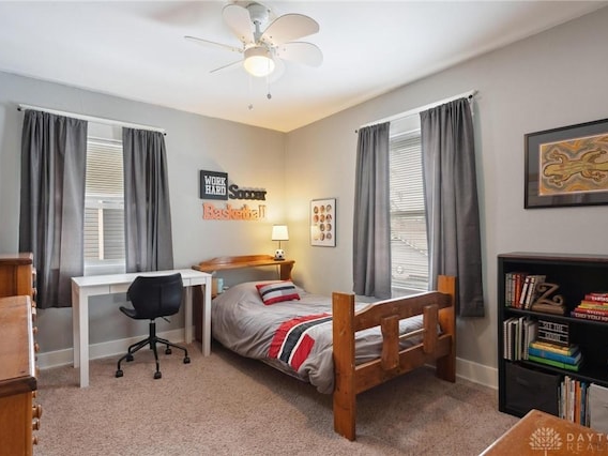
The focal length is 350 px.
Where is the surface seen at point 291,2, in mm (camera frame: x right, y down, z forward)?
(-74, -1375, 2120)

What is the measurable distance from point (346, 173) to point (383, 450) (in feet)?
8.81

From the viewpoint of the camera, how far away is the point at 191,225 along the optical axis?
13.0 ft

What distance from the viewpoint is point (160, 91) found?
346cm

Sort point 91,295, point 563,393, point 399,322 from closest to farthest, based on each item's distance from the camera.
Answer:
point 563,393 → point 399,322 → point 91,295

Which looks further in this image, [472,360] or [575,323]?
[472,360]

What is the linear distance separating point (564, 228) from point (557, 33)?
132 cm

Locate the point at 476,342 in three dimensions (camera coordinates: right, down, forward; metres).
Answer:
(1.38, 0.91, 2.76)

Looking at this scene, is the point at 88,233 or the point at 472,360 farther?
the point at 88,233

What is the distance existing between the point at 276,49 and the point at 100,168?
2247mm

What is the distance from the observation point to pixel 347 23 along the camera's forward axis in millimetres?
2322

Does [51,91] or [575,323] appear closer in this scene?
[575,323]

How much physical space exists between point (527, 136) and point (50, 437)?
367cm

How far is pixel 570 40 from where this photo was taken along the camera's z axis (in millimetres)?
2287

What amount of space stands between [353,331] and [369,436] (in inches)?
25.0

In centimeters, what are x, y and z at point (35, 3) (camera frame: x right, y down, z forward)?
(-163, -136, 212)

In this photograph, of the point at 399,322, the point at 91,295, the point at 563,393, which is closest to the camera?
the point at 563,393

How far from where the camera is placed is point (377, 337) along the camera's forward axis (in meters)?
2.35

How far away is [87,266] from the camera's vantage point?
3393mm

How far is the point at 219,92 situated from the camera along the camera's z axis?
3.46 meters

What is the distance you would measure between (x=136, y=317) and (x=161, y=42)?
7.29 ft

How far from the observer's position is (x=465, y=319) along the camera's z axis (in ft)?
9.28

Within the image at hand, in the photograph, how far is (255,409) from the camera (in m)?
2.41
